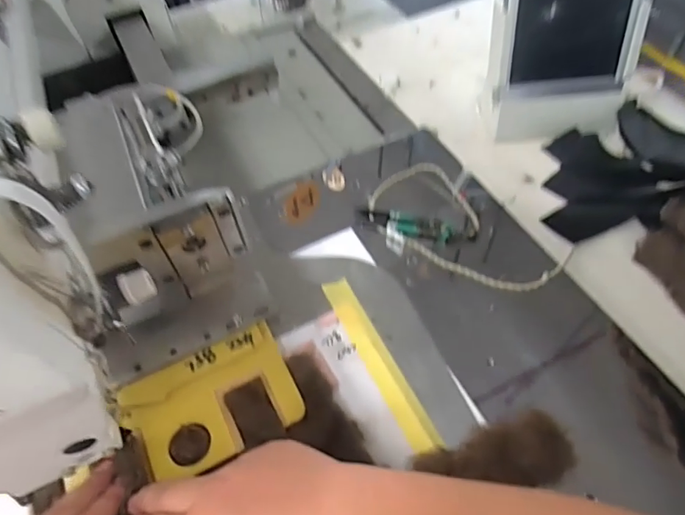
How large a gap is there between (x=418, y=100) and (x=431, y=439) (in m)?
0.443

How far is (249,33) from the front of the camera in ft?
2.367

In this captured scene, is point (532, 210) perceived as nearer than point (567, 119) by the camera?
Yes

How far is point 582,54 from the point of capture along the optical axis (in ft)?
1.800

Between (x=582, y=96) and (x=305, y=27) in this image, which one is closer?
(x=582, y=96)

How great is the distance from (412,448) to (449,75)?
1.691ft

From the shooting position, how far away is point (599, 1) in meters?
0.523

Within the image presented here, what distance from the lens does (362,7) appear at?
1.023 m

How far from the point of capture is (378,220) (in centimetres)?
50.4

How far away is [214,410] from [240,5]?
3.033ft

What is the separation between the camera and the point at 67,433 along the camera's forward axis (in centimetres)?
26.3

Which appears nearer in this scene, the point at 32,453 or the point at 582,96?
the point at 32,453

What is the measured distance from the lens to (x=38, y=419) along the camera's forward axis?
23.0 centimetres

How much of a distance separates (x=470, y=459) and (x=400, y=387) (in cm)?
8.3

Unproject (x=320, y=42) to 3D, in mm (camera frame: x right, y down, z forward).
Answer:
(-32, -323, 724)

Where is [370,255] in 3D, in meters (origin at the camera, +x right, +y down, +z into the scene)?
(0.028, -0.002, 0.483)

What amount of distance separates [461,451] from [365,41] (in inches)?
23.67

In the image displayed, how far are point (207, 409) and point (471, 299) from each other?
0.253 m

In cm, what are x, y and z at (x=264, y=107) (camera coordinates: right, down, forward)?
(-9.8, -18.9, 60.9)

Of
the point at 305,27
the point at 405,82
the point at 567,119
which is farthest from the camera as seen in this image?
the point at 305,27

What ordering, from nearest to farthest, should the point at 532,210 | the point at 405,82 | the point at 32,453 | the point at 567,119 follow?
1. the point at 32,453
2. the point at 532,210
3. the point at 567,119
4. the point at 405,82

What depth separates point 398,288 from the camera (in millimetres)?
460

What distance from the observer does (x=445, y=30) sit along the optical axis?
2.409ft
